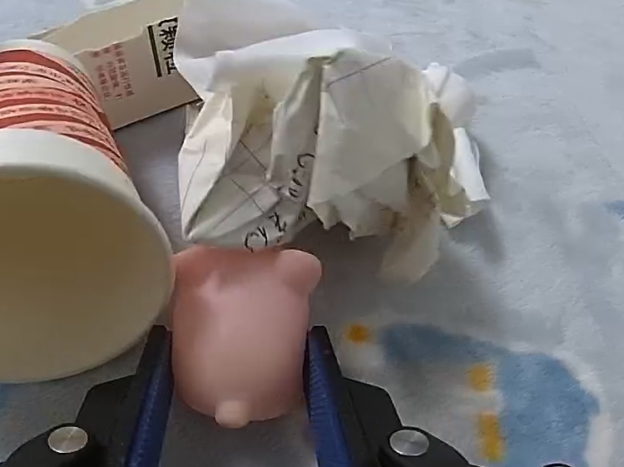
the paper cup depth from viewpoint:
10 centimetres
distance the pink pig toy at <240, 307> to the paper cup at <60, 255>:
4 centimetres
width of the pink pig toy:
3 centimetres
camera-to-pink pig toy distance:
11 centimetres
